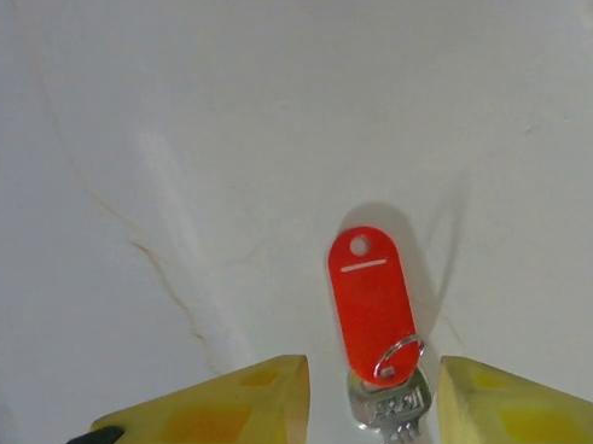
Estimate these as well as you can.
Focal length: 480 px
approach-axis distance from the jaw tips to the red tag at (x=371, y=298) - 1.9 inches
gripper aim correction toward the silver key at (x=395, y=408) - 0.3 inches to the right, 1.9 inches down
